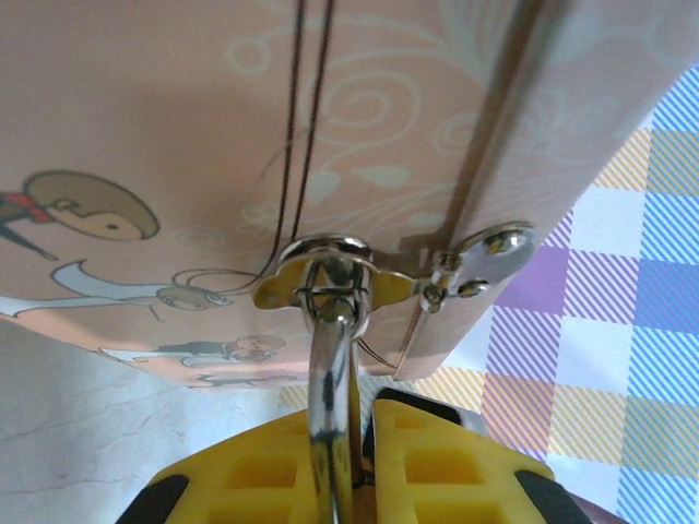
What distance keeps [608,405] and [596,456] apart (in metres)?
0.07

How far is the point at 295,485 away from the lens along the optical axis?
0.06m

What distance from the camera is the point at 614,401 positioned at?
21.25 inches

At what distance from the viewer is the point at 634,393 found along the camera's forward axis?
0.54m

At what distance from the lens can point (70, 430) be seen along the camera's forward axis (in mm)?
160

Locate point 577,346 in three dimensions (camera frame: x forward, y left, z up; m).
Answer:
(0.551, -0.303, -0.108)

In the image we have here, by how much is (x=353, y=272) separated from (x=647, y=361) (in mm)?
625

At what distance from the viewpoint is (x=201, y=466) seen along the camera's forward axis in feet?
0.21

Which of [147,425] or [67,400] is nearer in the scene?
[67,400]

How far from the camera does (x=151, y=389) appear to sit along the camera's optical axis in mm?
215

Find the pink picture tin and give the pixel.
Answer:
[198, 120]

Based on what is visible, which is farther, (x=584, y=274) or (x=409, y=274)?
(x=584, y=274)

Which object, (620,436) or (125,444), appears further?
(620,436)

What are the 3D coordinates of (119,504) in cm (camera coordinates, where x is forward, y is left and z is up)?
(20.0, 10.6, -11.4)

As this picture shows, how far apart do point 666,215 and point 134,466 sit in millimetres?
653

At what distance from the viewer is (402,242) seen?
6.7cm

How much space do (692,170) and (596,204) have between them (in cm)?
13.1

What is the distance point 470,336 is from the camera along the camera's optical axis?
566 mm
